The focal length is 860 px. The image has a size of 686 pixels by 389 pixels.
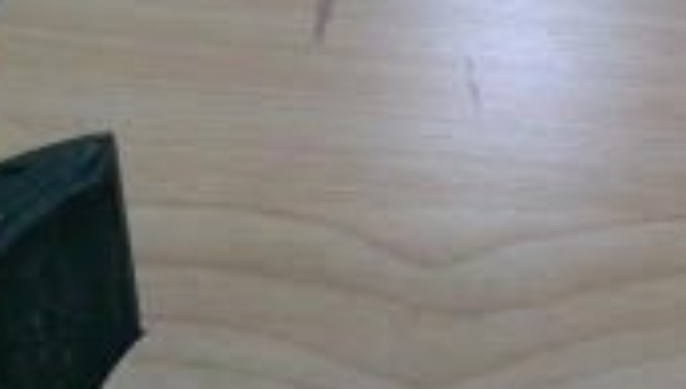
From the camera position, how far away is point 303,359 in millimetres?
143

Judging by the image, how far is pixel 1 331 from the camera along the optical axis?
72mm

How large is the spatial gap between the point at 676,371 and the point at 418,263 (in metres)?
0.049

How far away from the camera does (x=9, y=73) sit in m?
0.188

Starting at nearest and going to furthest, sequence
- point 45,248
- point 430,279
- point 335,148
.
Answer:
point 45,248, point 430,279, point 335,148

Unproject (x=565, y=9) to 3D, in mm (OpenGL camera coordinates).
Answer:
(58, 48, -219)

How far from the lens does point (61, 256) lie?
8.1cm

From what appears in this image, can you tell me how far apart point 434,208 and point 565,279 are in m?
0.029

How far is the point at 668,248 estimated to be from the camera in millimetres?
163

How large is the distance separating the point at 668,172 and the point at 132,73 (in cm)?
11.6

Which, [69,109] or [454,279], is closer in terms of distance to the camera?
[454,279]

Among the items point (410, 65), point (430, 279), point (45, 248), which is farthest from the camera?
point (410, 65)

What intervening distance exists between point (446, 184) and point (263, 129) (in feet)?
0.129

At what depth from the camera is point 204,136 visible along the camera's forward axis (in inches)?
6.98

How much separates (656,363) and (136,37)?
0.426ft

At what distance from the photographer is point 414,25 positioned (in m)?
0.209

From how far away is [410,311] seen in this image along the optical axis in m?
0.150

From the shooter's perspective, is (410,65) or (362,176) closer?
(362,176)

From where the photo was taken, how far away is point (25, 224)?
0.251ft

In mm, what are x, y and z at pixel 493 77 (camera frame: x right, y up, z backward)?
(35, 27, -197)

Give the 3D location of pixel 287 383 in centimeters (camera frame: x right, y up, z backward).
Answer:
(-0.8, -2.9, -13.9)

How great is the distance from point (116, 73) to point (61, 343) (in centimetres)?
11.6
